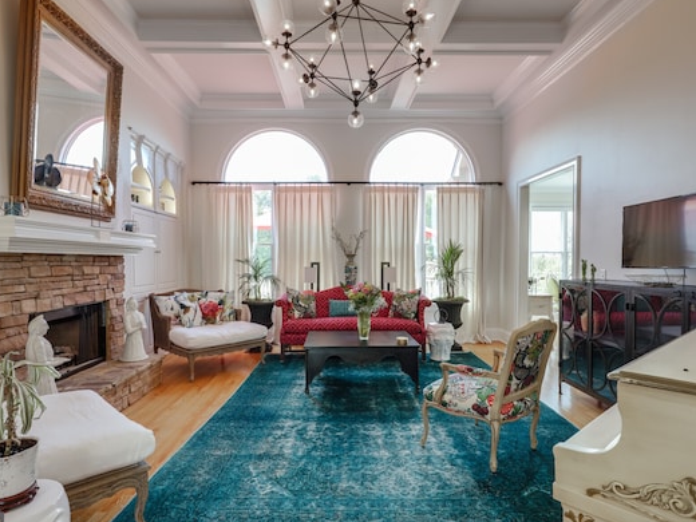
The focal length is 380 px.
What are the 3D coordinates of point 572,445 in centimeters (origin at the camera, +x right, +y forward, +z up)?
(70, 121, -58)

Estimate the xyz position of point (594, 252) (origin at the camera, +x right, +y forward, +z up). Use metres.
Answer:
(2.46, 3.81, 0.09)

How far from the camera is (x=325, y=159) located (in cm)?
598

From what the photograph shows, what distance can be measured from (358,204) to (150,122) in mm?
3018

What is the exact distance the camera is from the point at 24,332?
8.83 feet

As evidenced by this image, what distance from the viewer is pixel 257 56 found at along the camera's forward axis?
443cm

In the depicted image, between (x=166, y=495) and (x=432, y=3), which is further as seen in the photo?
(x=432, y=3)

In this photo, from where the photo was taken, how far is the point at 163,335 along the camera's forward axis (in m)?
4.39

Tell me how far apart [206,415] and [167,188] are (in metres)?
3.43

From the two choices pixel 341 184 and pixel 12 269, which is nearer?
pixel 12 269

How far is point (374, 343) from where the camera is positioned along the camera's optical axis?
3.81 metres

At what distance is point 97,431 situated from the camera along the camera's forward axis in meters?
1.82

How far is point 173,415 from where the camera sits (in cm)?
323

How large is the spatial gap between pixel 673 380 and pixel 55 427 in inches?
95.8

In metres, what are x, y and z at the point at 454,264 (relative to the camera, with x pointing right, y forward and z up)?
(1.58, 5.68, -0.04)

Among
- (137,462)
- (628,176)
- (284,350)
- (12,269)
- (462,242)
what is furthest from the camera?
(462,242)

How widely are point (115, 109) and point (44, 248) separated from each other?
5.35 ft

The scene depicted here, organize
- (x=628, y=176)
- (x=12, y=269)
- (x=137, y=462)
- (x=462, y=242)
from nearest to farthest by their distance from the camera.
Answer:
(x=137, y=462) → (x=12, y=269) → (x=628, y=176) → (x=462, y=242)

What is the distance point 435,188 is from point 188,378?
4.34m

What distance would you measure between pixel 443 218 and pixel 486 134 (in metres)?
1.55

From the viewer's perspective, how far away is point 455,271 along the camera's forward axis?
19.5 feet

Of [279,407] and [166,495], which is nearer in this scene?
[166,495]

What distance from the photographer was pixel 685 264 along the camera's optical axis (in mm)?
2571
